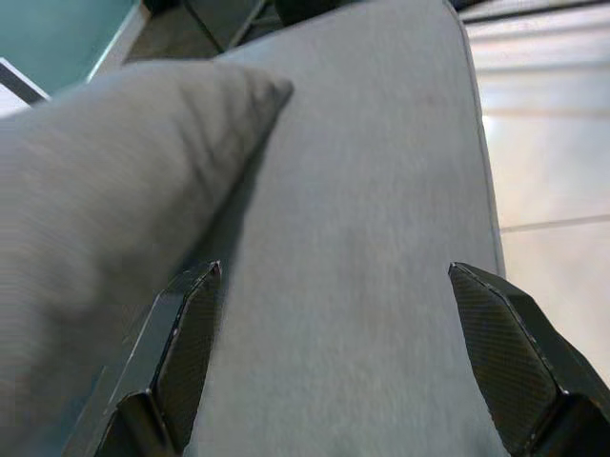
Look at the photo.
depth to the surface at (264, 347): 26.9cm
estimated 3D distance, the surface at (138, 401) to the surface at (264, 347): 21.1cm
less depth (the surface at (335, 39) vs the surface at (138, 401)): the surface at (138, 401)
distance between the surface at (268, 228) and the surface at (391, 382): 15.3cm
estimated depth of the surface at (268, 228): 32.1cm
